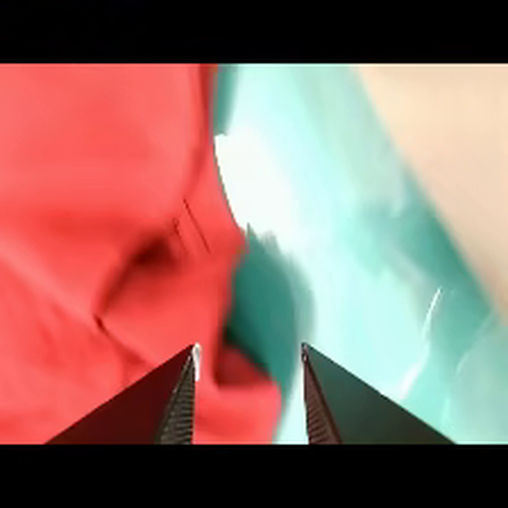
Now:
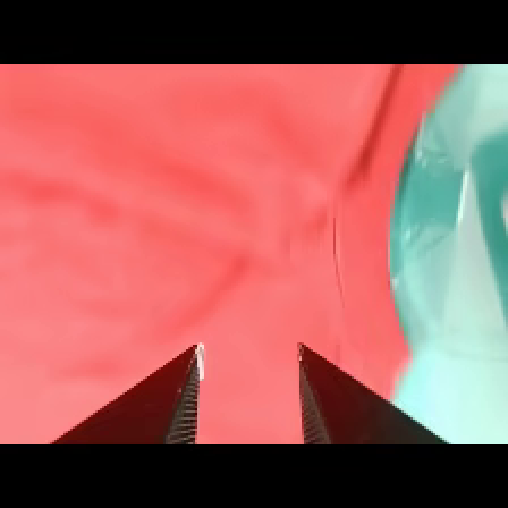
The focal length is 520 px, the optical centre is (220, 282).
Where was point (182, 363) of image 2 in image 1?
on the gripper
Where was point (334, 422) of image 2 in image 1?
on the gripper
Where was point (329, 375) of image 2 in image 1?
on the gripper
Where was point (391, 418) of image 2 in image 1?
on the gripper
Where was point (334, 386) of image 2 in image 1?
on the gripper
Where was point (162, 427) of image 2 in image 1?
on the gripper
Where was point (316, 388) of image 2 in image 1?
on the gripper
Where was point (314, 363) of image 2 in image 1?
on the gripper
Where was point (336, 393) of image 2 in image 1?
on the gripper
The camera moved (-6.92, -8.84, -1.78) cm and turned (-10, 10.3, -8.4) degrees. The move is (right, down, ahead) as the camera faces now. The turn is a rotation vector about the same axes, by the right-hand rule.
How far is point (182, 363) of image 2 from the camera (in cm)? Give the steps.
Match in image 1: it moves with the camera, so can't triangulate
Depth by eye ≈ 15.0 cm
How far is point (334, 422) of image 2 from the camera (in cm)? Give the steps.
Match in image 1: it moves with the camera, so can't triangulate
Depth by eye ≈ 11.9 cm
